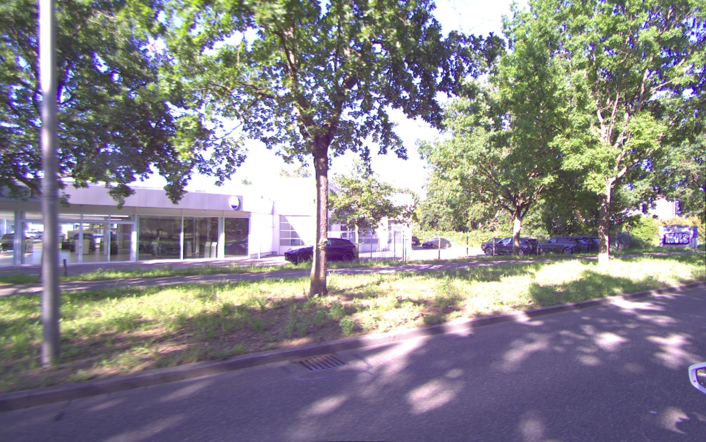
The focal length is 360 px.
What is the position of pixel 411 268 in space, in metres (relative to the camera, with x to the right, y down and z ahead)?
(1.87, 1.46, 12.23)

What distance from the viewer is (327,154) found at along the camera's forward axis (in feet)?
27.3

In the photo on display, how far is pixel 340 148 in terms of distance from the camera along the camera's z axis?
8.64m

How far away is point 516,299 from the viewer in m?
7.31

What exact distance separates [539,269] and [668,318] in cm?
606

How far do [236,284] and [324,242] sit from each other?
2519mm

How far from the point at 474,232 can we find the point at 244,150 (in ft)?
165

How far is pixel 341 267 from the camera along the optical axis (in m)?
12.6

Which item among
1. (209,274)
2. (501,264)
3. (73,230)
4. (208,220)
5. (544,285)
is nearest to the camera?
(544,285)

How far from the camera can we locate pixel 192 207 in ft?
83.5

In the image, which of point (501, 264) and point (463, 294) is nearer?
point (463, 294)

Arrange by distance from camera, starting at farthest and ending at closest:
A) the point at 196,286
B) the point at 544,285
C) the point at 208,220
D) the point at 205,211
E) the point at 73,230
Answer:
the point at 208,220 → the point at 205,211 → the point at 73,230 → the point at 544,285 → the point at 196,286

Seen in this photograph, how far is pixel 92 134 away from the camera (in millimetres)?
9288

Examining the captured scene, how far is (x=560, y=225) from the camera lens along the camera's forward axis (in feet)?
148

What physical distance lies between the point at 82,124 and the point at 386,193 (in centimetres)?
1230

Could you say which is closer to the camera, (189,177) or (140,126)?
(189,177)

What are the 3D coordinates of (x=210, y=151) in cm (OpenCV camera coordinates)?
(-362, -173, 906)

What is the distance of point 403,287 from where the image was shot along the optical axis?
848cm

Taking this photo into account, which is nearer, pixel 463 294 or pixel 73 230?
pixel 463 294

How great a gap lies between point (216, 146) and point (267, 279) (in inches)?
137

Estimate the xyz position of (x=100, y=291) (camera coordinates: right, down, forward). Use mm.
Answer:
(-5432, 1383, 7701)

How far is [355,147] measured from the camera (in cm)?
1013

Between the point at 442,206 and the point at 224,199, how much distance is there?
49.5ft
